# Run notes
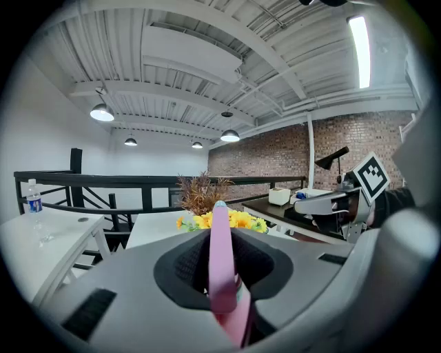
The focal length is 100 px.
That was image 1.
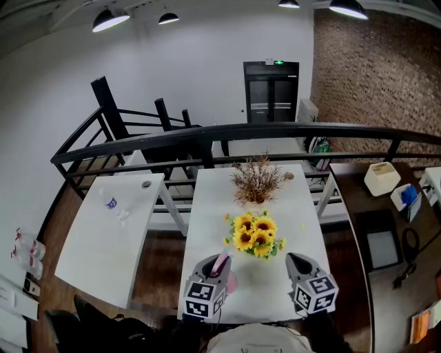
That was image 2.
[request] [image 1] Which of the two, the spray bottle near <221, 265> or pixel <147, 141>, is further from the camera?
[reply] pixel <147, 141>
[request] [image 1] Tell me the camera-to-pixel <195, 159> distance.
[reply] 16.7 feet
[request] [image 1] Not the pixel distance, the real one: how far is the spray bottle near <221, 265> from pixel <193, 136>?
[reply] 17.1 feet
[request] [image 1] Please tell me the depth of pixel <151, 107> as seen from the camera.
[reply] 7.9 feet
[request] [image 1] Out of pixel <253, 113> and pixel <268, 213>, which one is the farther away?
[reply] pixel <253, 113>
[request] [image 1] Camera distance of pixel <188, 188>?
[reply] 1.3 feet
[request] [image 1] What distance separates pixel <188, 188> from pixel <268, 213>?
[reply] 2.0 feet
